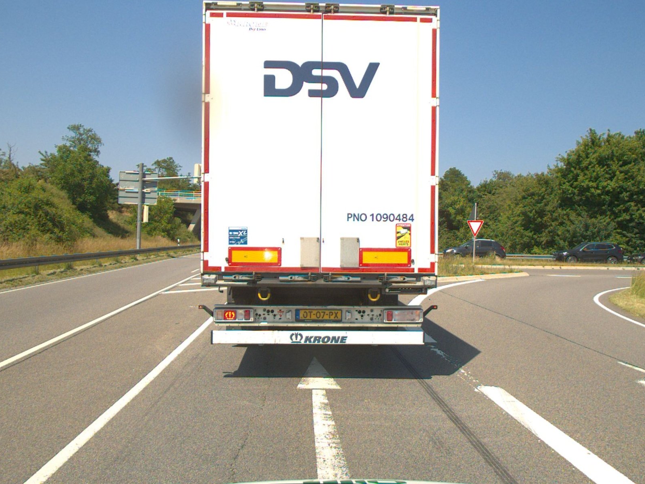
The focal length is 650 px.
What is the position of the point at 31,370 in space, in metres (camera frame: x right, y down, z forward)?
(-3.38, 1.42, 7.55)

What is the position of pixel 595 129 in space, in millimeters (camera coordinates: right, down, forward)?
(22604, -8867, 53948)

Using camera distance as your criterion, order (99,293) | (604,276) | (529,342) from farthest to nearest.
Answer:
(604,276), (99,293), (529,342)

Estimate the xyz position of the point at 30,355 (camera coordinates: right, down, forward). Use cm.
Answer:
(-378, 140, 842)

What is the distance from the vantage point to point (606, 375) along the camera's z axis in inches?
301

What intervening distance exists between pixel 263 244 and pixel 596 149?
5183cm

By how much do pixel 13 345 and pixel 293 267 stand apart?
4805 mm

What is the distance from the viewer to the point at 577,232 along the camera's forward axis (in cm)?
5168

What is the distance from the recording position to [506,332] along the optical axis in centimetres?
1127

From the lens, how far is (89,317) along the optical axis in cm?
1253

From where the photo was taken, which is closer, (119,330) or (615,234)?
(119,330)

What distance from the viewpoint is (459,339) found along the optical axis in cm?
1038

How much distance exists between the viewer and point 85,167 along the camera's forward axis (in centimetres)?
7024

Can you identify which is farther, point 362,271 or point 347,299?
point 347,299

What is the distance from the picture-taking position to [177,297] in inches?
662

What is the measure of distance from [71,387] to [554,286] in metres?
21.1

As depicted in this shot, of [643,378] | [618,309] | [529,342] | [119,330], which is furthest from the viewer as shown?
[618,309]

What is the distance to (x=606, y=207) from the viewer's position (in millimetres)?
51364

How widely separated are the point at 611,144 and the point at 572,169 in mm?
3365

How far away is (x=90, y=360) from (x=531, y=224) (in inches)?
2028

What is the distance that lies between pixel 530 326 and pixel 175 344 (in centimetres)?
639

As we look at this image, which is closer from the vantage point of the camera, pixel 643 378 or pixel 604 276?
pixel 643 378

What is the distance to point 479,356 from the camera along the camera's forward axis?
878 cm
